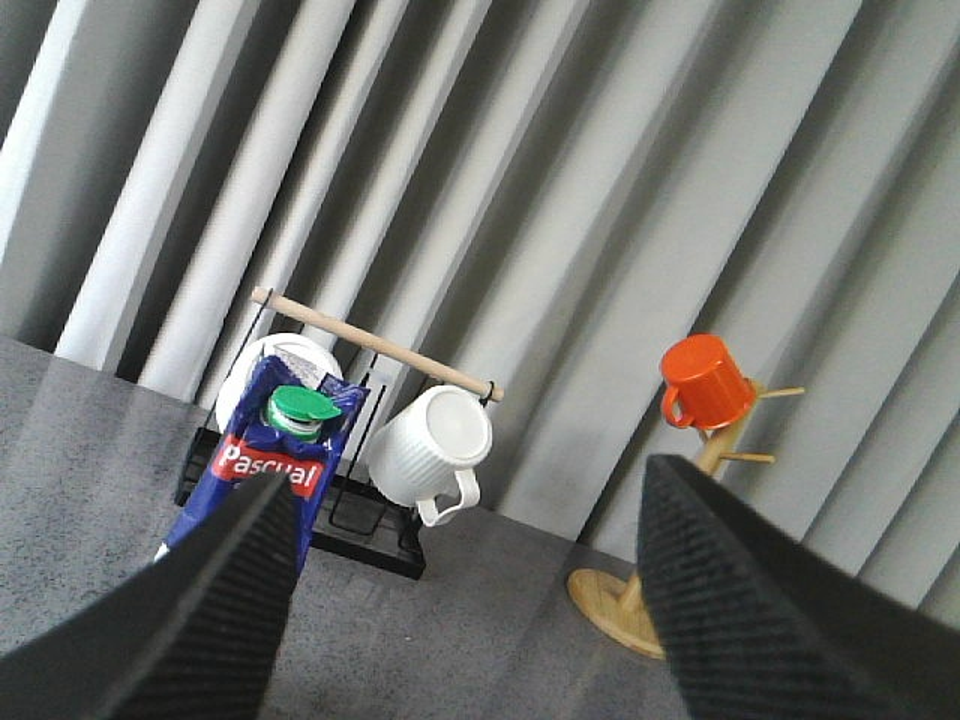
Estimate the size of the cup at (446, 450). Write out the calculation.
True size: about 11.4 cm
Opposite edges: (388, 499), (486, 417)
Apparent size = sqrt((486 - 388)^2 + (499 - 417)^2) = 128 px
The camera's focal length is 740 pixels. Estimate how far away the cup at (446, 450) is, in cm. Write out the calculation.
Distance = focal length * true size / apparent size = 740 * 11.4 / 128 = 65.9 cm
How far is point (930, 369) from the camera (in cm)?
89.6
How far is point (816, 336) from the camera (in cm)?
87.8
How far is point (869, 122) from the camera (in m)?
0.824
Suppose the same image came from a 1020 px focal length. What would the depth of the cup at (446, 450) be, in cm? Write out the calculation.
Distance = focal length * true size / apparent size = 1020 * 11.4 / 128 = 90.8 cm
